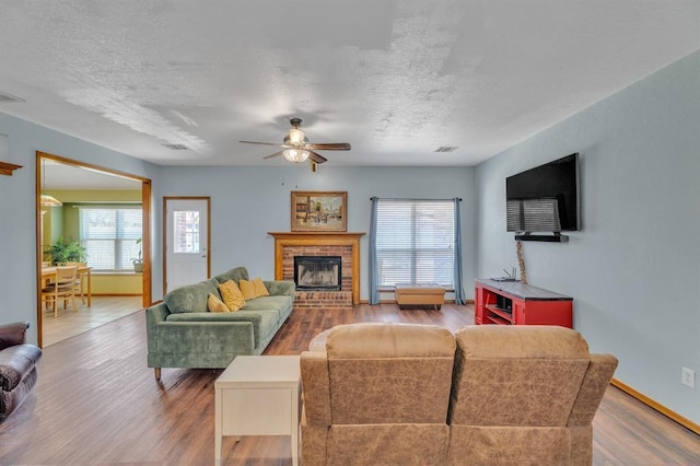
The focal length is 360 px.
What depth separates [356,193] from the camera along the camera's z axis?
686 cm

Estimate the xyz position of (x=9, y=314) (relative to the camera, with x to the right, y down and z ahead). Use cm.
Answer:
(-364, 87, 382)

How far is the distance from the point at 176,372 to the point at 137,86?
2.67 meters

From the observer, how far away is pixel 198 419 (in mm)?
2656

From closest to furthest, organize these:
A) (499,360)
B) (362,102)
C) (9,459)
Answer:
1. (499,360)
2. (9,459)
3. (362,102)

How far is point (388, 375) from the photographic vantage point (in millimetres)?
1681

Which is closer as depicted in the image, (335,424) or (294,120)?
(335,424)

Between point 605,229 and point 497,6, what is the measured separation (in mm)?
2423

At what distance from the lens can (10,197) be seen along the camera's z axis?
385 cm

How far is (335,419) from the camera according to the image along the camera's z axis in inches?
70.1

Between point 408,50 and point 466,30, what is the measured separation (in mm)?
400

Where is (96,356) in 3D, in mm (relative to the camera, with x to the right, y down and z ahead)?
(-2859, 1389, 4031)

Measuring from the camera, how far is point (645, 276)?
2873mm

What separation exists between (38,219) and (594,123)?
6163 millimetres

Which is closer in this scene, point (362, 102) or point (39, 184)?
point (362, 102)

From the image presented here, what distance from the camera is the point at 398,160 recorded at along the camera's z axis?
621cm

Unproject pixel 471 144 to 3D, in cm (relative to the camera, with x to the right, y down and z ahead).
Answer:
(175, -126, 512)

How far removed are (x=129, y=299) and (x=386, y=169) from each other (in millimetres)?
5962

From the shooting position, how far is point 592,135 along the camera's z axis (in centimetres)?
351

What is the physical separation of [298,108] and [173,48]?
133 cm

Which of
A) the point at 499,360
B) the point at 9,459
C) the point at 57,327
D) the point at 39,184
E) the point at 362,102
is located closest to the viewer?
the point at 499,360

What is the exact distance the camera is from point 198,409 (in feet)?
9.19

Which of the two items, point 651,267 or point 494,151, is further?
point 494,151
